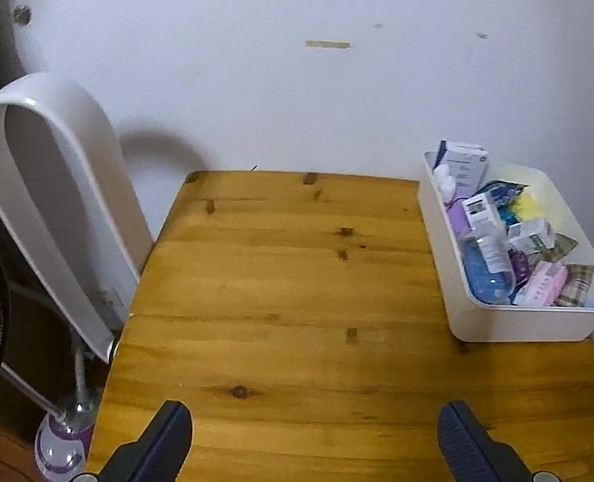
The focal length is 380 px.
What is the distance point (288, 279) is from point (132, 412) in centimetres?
26.1

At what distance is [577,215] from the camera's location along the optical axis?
67.9cm

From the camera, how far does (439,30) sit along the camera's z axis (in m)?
0.482

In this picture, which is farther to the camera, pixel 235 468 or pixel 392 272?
pixel 392 272

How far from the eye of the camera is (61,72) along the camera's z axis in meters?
0.539

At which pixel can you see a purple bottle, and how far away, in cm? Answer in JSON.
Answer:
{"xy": [63, 436], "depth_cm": 75.0}

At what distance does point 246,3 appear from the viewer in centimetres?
47.4

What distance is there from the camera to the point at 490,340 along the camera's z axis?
417 mm

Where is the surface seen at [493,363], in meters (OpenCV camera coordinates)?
(0.247, 0.146, 0.402)

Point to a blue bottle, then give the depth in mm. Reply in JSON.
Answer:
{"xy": [482, 271], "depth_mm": 422}

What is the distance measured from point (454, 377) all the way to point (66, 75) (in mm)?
791

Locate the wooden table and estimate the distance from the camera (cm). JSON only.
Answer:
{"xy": [297, 338], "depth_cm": 43.1}

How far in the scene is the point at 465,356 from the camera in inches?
16.22

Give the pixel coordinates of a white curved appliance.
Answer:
(60,205)

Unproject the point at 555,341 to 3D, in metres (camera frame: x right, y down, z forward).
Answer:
(0.367, 0.126, 0.420)

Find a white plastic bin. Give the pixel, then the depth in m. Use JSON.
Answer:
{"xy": [522, 329], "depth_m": 0.397}

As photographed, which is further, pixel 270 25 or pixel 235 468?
pixel 270 25

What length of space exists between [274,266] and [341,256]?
0.096 m

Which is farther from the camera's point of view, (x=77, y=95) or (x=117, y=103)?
(x=117, y=103)

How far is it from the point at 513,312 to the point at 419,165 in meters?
0.362

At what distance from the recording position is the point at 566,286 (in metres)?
0.394

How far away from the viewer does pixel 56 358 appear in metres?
0.907
